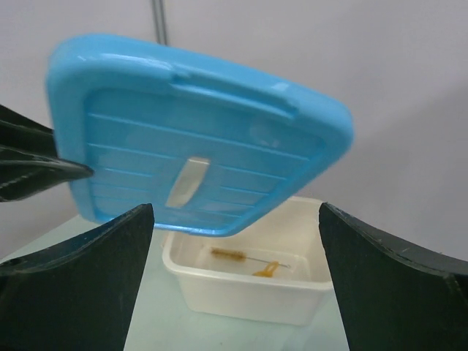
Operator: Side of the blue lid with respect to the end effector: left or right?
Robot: Left
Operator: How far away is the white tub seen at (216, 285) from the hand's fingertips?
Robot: 409 millimeters
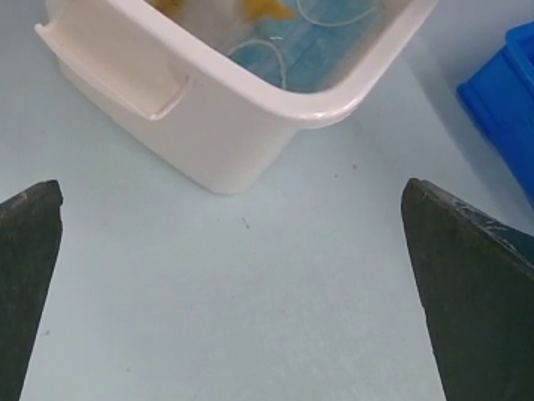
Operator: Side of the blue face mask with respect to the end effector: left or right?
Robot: Right
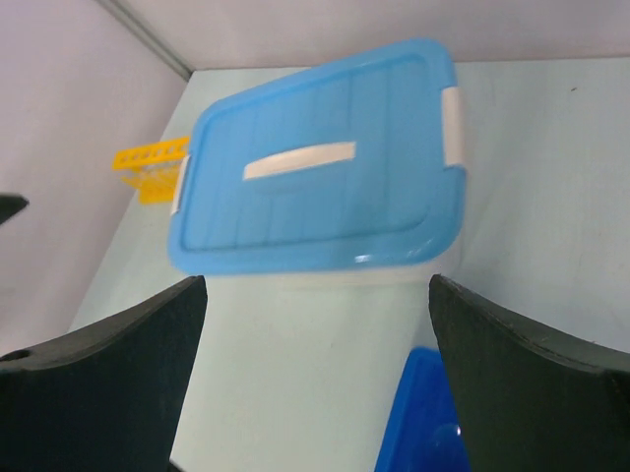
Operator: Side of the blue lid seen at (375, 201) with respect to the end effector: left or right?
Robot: Right
